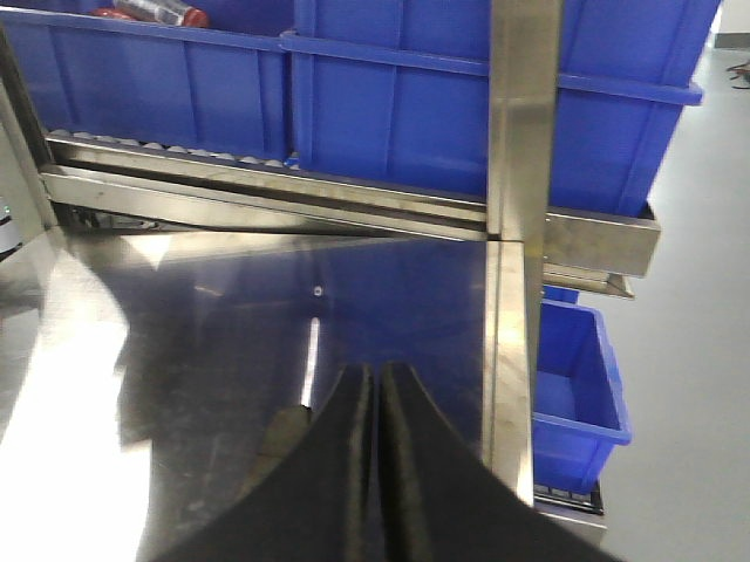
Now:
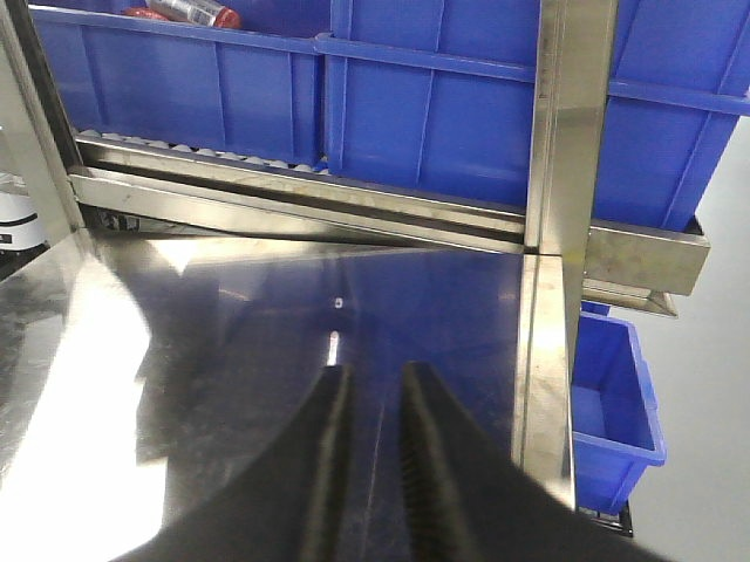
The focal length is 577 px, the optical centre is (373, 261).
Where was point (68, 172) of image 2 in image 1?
[40, 171]
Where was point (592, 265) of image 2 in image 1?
[552, 250]
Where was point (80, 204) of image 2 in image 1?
[52, 202]
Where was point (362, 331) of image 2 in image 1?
[336, 318]
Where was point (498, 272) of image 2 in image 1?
[463, 258]
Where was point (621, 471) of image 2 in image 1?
[590, 451]
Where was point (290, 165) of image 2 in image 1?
[260, 161]
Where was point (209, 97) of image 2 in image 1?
[178, 96]
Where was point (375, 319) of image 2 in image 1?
[345, 304]
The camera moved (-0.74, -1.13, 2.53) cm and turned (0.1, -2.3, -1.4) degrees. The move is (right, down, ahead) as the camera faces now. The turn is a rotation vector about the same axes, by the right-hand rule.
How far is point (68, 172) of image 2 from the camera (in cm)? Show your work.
Same point in image 1: (40, 171)
Lens distortion: small
Without the rotation = (40, 171) rotated by (-0.1, 2.3, 1.4) degrees = (72, 166)
Shift in y = 166 − 172 = -6 px, too small to triangulate
Depth ≈ 73.6 cm
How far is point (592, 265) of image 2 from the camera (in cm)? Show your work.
Same point in image 1: (552, 250)
Lens distortion: small
Without the rotation = (552, 250) rotated by (-0.1, 2.3, 1.4) degrees = (578, 256)
Shift in x = 578 − 592 = -14 px
Pixels from centre = 578 − 373 = 205 px
Depth = (focal length × move right − pixels from centre × move ahead) / shift = (577 × (-0.74) − 205 × 2.53) / (-14) = (-426.98 − 518.65) / (-14) = -945.63 / (-14) = 67.5 cm
